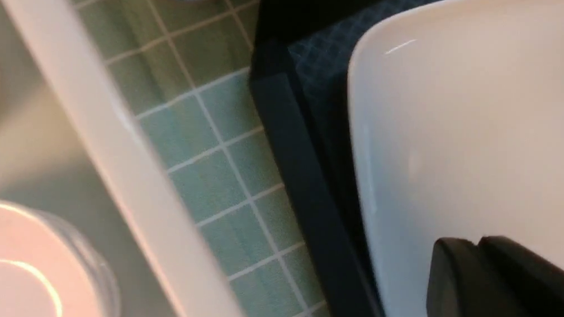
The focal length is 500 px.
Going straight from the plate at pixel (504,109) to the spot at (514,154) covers 1.2 in.
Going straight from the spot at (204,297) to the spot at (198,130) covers 6.0 in.
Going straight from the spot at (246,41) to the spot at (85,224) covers 5.8 in.
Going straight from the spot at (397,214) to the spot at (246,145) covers 4.1 in.
